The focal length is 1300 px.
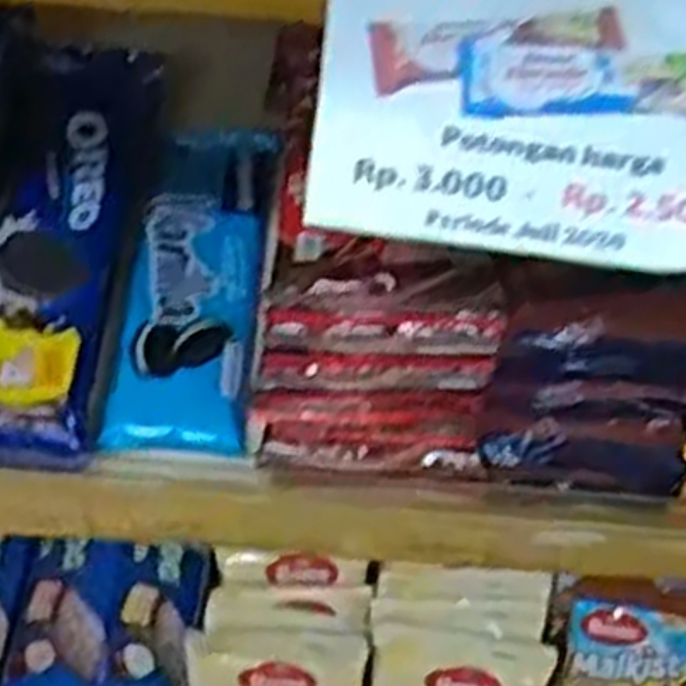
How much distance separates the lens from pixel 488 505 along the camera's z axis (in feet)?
1.394

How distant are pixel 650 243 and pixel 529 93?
40 millimetres

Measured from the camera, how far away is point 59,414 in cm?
41.0

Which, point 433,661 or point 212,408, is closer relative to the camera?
point 212,408

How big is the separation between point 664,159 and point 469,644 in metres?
0.375

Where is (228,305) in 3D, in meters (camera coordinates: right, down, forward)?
(-0.041, -0.013, 0.469)

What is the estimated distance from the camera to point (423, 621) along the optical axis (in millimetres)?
607

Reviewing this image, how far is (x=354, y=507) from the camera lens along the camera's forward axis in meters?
0.438

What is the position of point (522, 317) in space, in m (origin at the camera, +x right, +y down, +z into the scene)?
(0.053, -0.007, 0.380)

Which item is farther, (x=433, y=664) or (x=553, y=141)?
(x=433, y=664)

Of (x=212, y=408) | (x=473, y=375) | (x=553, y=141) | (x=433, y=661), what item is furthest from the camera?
(x=433, y=661)

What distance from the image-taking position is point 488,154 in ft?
0.899

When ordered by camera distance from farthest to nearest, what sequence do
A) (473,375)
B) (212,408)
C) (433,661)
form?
(433,661) > (212,408) > (473,375)

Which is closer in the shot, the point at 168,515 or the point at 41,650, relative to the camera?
the point at 168,515

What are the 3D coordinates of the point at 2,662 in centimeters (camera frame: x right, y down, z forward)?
(-16.3, 15.4, 62.2)

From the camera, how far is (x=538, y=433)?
410 mm

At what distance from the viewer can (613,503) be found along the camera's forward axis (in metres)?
0.421

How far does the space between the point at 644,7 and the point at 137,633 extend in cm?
44.5

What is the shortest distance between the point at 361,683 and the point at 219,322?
8.63 inches

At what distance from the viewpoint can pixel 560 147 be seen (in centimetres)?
27.3

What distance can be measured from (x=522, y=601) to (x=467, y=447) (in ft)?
0.716

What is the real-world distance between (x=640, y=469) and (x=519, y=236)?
159 mm

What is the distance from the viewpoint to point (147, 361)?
1.475 ft
